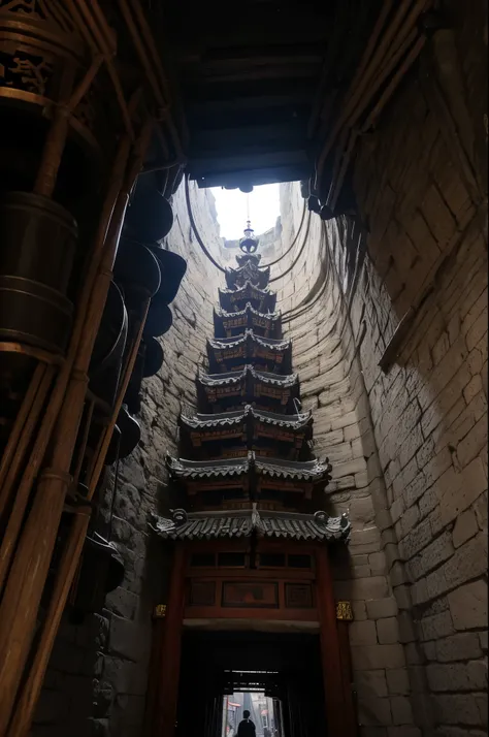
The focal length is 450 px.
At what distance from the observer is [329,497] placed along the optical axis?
6.56 meters

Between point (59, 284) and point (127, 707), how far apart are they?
4.37 metres

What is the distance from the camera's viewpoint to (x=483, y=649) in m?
3.04

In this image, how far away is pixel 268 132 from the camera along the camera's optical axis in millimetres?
5508

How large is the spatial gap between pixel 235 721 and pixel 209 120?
3047 cm

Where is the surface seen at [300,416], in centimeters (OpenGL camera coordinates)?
(92, -79, -740)

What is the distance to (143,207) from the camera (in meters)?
4.73

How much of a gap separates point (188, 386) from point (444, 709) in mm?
5805

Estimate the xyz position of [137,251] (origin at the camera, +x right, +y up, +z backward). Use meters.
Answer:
(-0.99, 1.09, -4.18)

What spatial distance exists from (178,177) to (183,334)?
3.42 meters

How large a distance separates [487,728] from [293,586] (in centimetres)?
273

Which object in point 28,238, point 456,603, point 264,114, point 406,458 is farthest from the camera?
point 264,114

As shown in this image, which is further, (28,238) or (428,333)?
(428,333)

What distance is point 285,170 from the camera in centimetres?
594

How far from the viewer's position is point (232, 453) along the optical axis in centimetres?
719

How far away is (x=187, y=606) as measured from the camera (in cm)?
544

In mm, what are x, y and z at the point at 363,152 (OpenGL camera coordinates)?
(1266, 2297, -4785)

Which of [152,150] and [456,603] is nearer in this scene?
[456,603]

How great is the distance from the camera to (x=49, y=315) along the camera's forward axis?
2.76 meters

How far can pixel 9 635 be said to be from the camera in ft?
7.06

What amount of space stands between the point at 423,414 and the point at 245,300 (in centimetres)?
702

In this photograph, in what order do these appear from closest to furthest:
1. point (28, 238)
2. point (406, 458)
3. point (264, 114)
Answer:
1. point (28, 238)
2. point (406, 458)
3. point (264, 114)

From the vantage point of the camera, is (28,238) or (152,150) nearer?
(28,238)
